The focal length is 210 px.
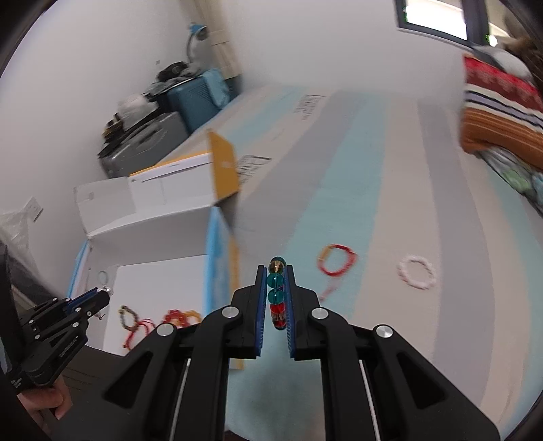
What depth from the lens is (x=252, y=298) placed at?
0.094 m

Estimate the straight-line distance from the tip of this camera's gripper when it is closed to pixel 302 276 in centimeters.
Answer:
21.9

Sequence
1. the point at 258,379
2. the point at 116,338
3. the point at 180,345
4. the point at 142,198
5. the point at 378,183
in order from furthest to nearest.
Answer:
the point at 142,198 > the point at 378,183 > the point at 116,338 > the point at 258,379 > the point at 180,345

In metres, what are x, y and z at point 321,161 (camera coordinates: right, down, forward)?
(0.125, -0.168, 0.568)

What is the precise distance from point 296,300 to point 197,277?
329 millimetres

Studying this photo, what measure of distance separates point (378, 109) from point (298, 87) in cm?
48.5

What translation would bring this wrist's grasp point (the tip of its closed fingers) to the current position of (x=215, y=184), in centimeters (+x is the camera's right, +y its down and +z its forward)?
(-9.7, -9.4, 18.3)

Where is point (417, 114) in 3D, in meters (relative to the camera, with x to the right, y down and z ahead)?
(0.631, -0.479, 0.691)

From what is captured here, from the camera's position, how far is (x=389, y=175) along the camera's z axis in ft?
1.606

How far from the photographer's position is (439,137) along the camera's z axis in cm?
58.7

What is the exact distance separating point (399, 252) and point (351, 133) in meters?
0.498

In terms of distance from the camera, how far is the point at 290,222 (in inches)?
16.75

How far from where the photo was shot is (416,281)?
28.6cm

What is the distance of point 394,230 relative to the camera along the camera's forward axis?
1.215 ft

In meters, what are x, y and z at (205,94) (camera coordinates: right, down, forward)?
(-0.402, -0.708, 0.961)

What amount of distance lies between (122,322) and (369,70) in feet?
4.446

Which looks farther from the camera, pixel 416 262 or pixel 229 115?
pixel 229 115

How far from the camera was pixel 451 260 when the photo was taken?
0.293 m

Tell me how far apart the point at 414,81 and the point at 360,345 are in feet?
3.893

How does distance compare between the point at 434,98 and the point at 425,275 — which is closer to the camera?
the point at 425,275

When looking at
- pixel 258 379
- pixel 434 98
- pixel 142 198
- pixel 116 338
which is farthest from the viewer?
pixel 434 98

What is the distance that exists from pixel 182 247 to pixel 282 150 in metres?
0.435

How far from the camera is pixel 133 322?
30.9 centimetres

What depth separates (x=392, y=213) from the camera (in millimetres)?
401

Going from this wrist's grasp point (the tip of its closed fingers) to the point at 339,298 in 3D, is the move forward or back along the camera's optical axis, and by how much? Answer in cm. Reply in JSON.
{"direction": "forward", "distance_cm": 17.1}

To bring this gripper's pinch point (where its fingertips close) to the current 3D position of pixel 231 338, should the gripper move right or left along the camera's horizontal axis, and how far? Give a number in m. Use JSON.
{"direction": "left", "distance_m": 0.018}

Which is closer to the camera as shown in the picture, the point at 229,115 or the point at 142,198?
the point at 142,198
